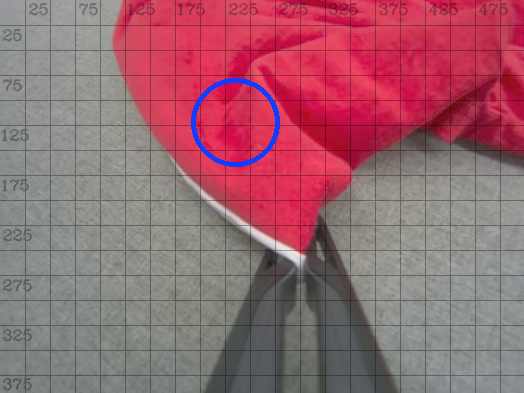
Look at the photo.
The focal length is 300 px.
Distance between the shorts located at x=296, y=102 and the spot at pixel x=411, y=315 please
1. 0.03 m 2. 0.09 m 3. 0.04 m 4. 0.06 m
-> 2
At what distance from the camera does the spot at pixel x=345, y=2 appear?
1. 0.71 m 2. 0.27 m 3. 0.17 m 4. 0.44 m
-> 3
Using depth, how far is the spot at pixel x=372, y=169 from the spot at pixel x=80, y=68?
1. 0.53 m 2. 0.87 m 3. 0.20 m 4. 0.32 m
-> 3
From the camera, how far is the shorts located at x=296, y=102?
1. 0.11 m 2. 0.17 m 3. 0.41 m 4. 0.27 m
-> 1
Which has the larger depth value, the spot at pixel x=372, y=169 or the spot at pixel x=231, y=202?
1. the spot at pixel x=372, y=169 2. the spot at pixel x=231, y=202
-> 1
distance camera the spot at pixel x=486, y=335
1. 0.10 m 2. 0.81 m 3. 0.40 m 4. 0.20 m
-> 1
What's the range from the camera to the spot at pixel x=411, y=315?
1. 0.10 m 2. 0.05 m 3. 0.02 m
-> 1
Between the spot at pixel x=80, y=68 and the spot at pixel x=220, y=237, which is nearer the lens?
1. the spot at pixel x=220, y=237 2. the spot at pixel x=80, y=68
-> 1
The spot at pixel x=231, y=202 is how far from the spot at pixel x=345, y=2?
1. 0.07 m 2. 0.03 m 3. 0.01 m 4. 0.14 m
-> 4
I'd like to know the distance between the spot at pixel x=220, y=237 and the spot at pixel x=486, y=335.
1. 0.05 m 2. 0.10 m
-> 2
